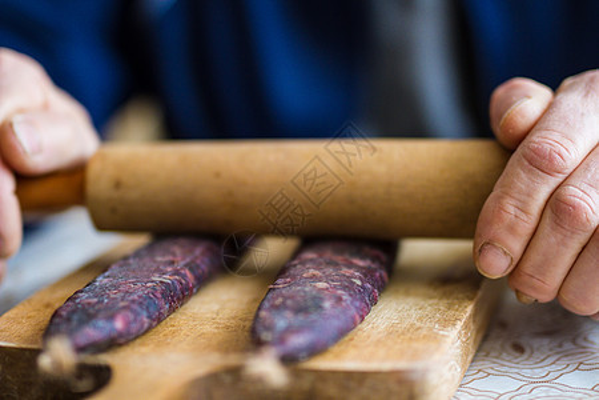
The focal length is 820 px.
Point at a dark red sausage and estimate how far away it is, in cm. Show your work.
Pixel: (136, 294)
Edges: (45, 342), (218, 244)
Apparent span = √((218 - 45)² + (342 - 244)²) = 199 px
True span ≈ 7.4 cm
Distance from the camera = focal length × true span / apparent span = 820 × 7.4 / 199 = 30.5 cm
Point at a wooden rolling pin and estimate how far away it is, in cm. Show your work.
Pixel: (281, 187)
Edges: (17, 191), (493, 183)
Apparent span = √((493 - 17)² + (191 - 183)²) = 476 px
True span ≈ 21.1 cm
Distance from the camera = focal length × true span / apparent span = 820 × 21.1 / 476 = 36.3 cm
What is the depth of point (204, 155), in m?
0.375
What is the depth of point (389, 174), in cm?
35.4
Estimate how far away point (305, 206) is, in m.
0.360
